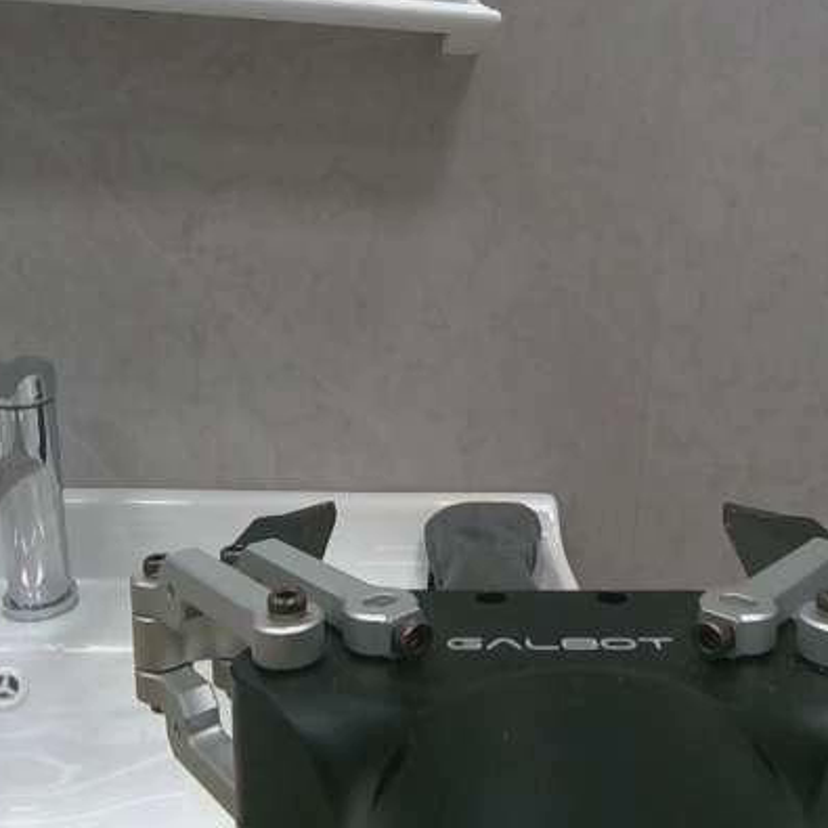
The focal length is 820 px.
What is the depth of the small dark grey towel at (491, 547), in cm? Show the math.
Physical size ≈ 8.5 cm
Endpoints: (426, 547), (537, 547)
Apparent size = 537 - 426 = 111 px
Distance = focal length * physical size / apparent size = 820 * 8.5 / 111 = 62.8 cm
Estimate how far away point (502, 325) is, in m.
0.67
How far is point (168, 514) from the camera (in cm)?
64.4
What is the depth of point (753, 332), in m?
0.70
